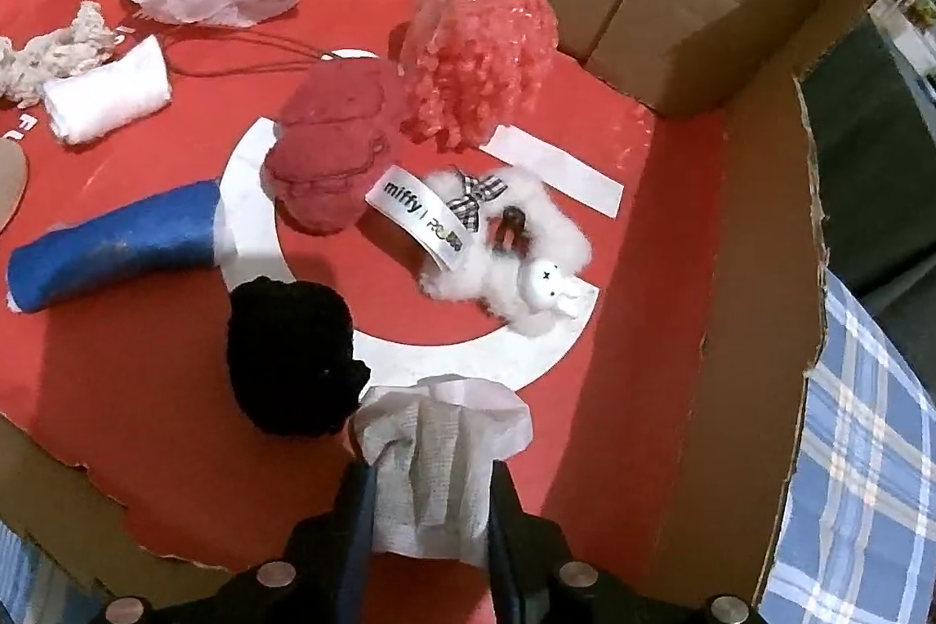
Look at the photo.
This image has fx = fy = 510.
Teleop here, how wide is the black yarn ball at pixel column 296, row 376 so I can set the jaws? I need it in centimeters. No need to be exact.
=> Best guess: 3cm.
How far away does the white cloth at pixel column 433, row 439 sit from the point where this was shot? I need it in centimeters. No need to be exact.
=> Around 12cm.
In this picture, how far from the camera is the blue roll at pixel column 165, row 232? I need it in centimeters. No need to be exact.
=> I'd estimate 13cm.
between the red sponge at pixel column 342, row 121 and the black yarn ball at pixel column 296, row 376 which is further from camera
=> It would be the red sponge.
